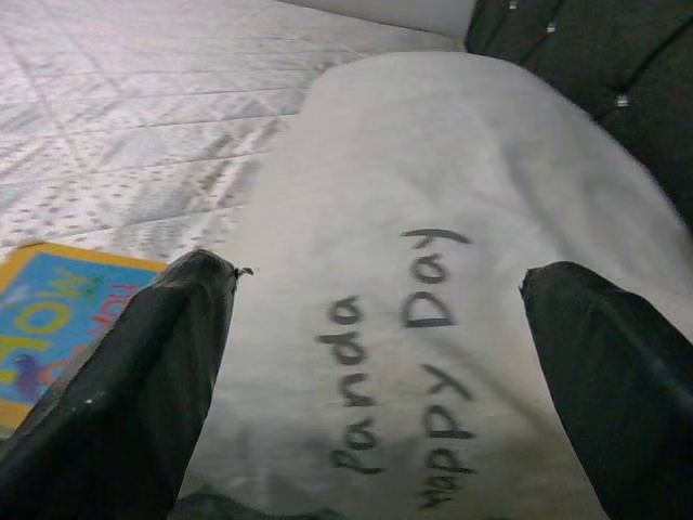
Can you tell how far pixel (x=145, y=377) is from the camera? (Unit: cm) 6.0 cm.
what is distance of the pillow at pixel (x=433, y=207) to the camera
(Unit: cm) Roughly 23.7 cm from the viewpoint.
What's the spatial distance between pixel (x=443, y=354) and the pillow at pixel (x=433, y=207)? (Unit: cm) Around 8.2 cm, point to point.
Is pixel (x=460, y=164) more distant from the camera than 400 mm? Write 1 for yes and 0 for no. 0
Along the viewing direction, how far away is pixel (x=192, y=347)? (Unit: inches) The camera is 2.9 in from pixel (x=192, y=347).
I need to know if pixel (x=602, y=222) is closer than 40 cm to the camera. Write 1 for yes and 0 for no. 1
